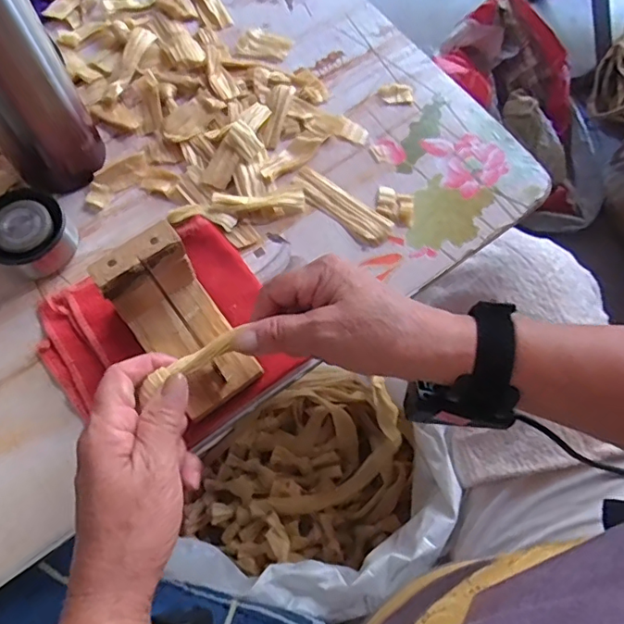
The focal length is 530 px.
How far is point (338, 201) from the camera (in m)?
0.451
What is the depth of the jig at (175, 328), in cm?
36.9
